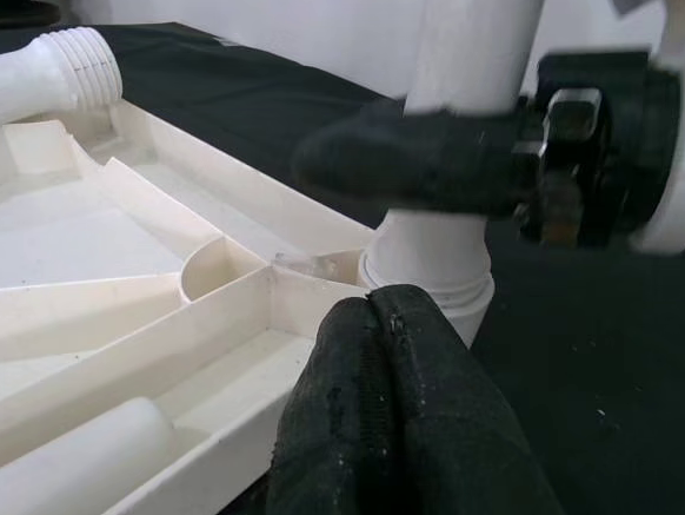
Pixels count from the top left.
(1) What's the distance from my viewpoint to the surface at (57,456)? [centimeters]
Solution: Roughly 13.4cm.
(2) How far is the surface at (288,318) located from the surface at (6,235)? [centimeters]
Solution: Roughly 16.5cm.
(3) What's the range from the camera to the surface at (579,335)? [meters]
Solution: Roughly 0.235m.
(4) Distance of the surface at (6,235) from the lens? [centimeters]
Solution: Roughly 25.0cm.
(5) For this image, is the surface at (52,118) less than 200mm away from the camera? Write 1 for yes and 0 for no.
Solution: 0
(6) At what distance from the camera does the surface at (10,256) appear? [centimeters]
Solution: Roughly 23.6cm.
